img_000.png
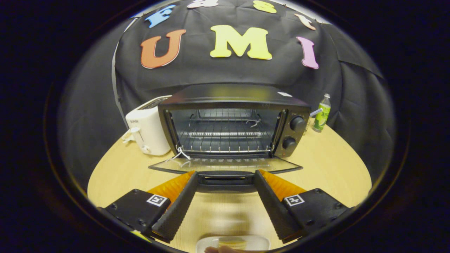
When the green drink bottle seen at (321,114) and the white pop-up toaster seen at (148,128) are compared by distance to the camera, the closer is the white pop-up toaster.
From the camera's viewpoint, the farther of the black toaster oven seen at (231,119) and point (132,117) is the black toaster oven seen at (231,119).
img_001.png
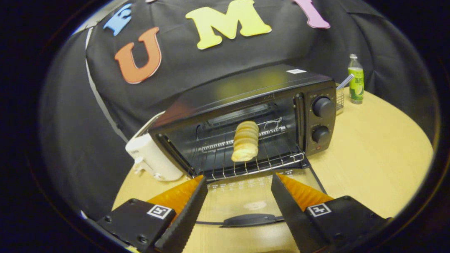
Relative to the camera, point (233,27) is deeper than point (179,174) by 11.2 cm.
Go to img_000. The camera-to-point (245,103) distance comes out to 19.8 cm.
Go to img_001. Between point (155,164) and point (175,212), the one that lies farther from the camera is point (155,164).
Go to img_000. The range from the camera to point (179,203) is 7.2 cm.
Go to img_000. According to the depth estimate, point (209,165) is 28.1 cm from the camera.
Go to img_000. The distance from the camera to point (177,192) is 8.9 cm.
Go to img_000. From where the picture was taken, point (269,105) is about 19.9 cm away.
